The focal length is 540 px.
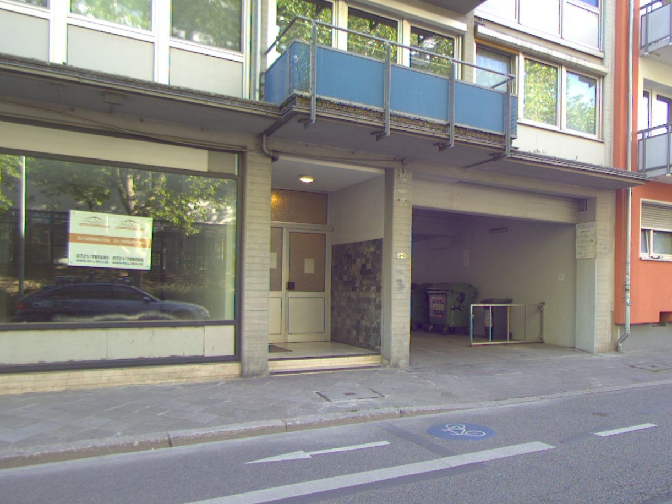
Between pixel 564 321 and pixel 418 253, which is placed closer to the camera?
pixel 564 321

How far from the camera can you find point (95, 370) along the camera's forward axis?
7.53m

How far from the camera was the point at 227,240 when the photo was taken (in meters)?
8.96

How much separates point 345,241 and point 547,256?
17.8ft

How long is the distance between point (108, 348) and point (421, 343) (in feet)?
20.9

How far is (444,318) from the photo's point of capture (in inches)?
589

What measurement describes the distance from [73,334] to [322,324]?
16.9 ft

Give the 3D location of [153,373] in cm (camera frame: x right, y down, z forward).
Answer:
(-254, 165, 784)

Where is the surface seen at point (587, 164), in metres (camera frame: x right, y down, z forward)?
(4.88, -1.63, 10.18)

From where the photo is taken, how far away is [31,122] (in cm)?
741

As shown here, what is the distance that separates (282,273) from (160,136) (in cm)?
400

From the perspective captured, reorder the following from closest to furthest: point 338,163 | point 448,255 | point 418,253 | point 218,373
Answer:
point 218,373, point 338,163, point 448,255, point 418,253

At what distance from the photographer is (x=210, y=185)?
9.41 m

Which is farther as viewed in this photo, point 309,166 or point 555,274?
point 555,274

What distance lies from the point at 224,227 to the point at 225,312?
1316 mm

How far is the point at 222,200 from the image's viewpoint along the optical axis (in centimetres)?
898

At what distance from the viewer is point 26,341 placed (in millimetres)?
7247

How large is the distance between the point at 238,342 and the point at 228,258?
55.4 inches

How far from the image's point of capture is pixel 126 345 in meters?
7.72

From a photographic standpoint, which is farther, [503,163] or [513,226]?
[513,226]

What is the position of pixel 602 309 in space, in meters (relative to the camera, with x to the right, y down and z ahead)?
(6.02, 1.24, 11.67)

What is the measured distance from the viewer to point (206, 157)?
8296 mm

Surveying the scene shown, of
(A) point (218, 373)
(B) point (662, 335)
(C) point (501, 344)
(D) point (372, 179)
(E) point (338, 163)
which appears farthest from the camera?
(B) point (662, 335)
